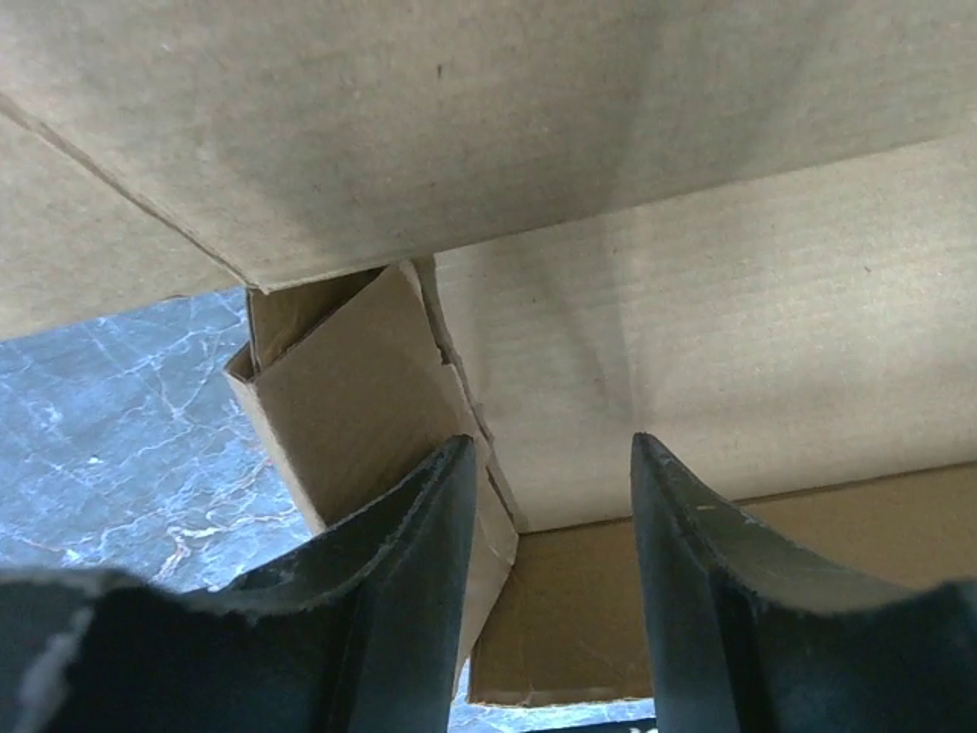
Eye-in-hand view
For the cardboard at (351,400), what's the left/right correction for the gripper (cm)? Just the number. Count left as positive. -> 4
